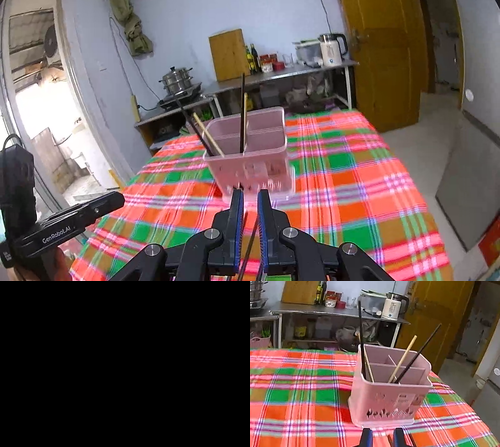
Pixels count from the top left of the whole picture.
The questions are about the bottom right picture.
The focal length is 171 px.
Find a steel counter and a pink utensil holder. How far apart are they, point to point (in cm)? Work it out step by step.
Steel counter: at (336, 312), depth ≈ 122.6 cm
Pink utensil holder: at (390, 386), depth ≈ 30.5 cm
Gap across the image ≈ 72.6 cm
Depth gap = 122.6 - 30.5 = 92.1 cm
Straight-line distance = √(gap across the image² + depth gap²) = √(72.6² + 92.1²) = 117.3 cm
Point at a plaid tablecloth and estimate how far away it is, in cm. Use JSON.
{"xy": [275, 417], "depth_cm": 28.9}
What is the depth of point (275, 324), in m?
0.980
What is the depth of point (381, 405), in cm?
33.2
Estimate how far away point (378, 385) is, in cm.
29.4
